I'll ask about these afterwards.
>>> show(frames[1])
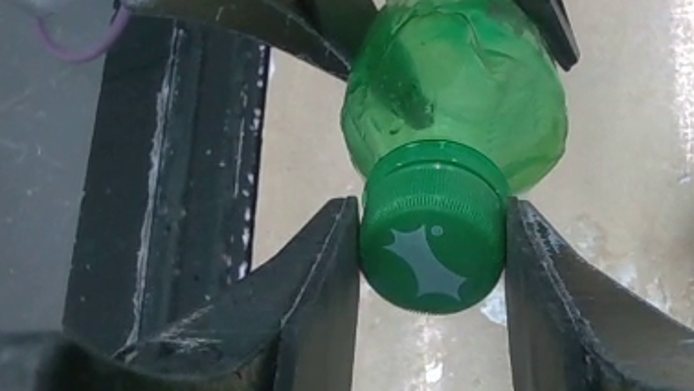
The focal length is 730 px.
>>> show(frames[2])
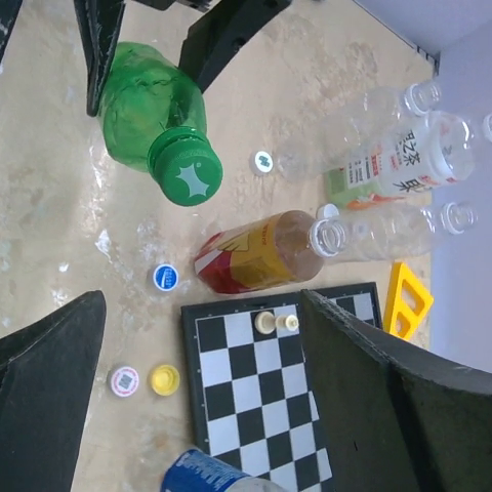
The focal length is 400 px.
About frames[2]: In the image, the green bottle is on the left.
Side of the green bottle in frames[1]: right.
